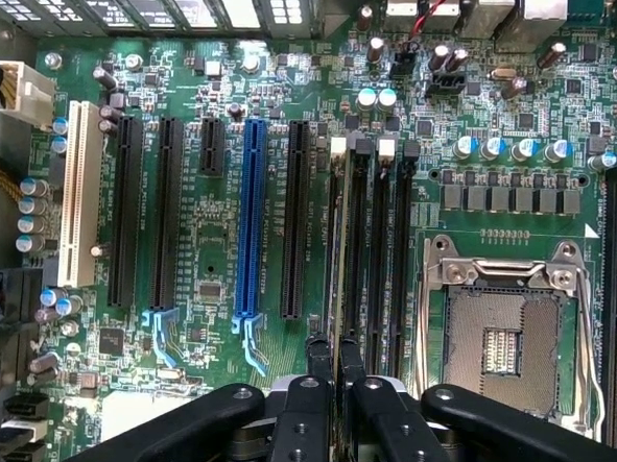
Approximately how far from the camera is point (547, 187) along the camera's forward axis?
7.40 inches

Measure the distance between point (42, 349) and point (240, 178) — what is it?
12.8 cm

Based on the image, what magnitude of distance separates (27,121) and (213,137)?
8.9cm

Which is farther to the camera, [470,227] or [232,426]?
[470,227]

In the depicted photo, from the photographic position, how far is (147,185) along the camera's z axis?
0.197 m

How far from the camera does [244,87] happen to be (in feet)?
0.647

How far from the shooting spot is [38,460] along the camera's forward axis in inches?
7.46

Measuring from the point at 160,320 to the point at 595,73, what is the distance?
227 millimetres

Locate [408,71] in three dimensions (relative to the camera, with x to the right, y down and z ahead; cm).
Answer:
(4.6, -7.4, 19.0)

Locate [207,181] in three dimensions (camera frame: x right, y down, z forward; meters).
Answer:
(-0.049, -0.024, 0.196)

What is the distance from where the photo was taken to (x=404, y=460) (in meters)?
0.073

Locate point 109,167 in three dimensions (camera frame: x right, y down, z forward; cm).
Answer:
(-9.7, -3.1, 19.7)

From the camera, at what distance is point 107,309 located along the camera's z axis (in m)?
0.196

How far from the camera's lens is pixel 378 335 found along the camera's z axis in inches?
7.33

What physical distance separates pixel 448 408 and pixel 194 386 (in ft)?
0.433

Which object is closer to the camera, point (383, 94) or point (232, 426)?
point (232, 426)

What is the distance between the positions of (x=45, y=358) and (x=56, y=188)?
0.082 meters

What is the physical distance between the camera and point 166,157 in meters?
0.191

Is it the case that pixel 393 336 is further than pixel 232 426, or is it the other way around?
pixel 393 336

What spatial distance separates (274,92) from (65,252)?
122 millimetres

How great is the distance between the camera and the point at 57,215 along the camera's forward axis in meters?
0.197
